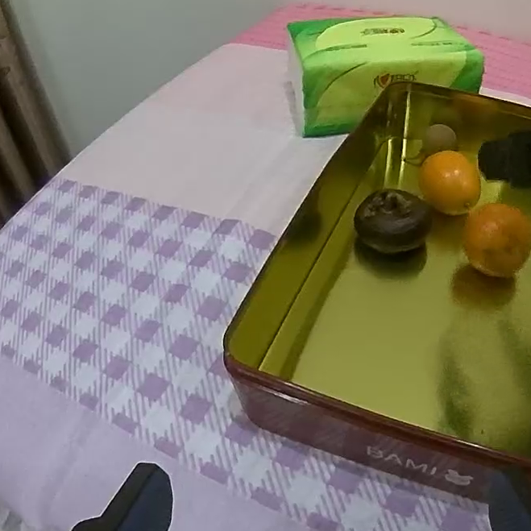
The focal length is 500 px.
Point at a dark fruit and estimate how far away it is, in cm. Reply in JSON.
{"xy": [391, 221], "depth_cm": 25.8}
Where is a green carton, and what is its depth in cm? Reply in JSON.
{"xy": [346, 58], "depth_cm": 30.0}
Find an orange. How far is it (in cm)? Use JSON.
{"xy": [498, 233], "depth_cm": 24.2}
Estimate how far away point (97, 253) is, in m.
0.289
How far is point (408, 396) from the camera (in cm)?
22.7
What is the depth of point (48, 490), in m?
0.203
